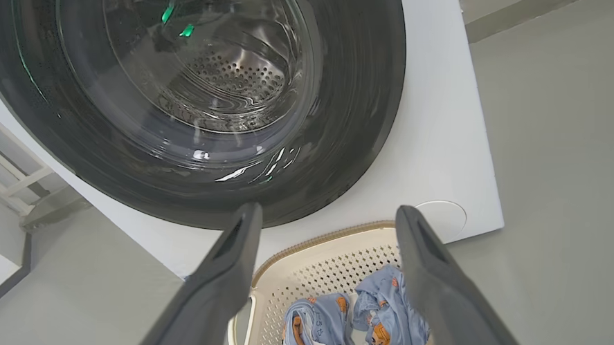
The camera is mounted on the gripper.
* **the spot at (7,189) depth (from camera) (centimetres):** 166.1
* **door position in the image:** (352,83)
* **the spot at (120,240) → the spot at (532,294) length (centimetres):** 115.6
